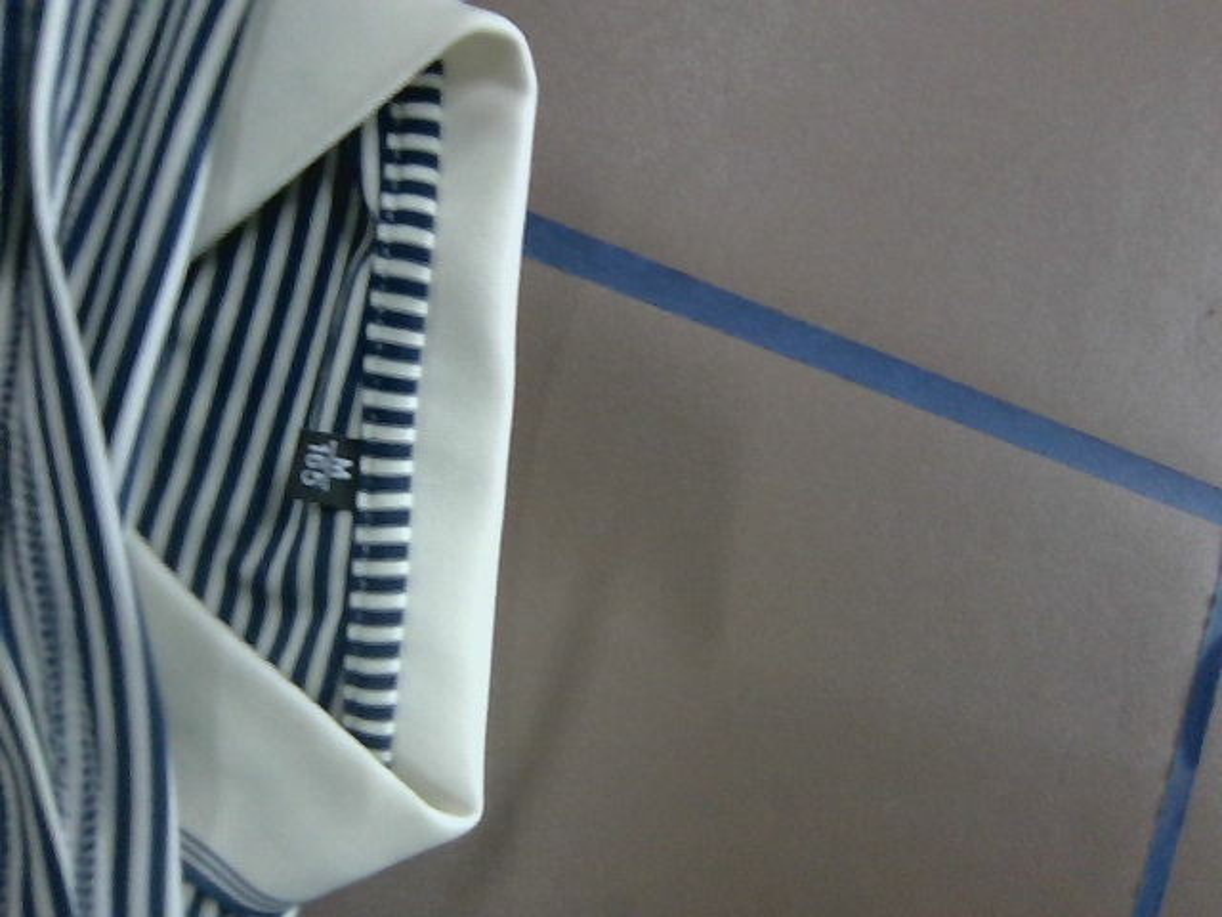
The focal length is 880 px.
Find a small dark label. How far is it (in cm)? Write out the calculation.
Position in the image: (329, 459)
Endpoints: (320, 503), (333, 436)
Size in pixels = √((333 - 320)² + (503 - 436)²) = 68 px
Physical size ≈ 1.4 cm
Depth = focal length · physical size / size in pixels = 880 · 1.4 / 68 = 18.1 cm
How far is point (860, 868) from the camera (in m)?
0.227
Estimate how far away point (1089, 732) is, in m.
0.248
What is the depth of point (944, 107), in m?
0.229
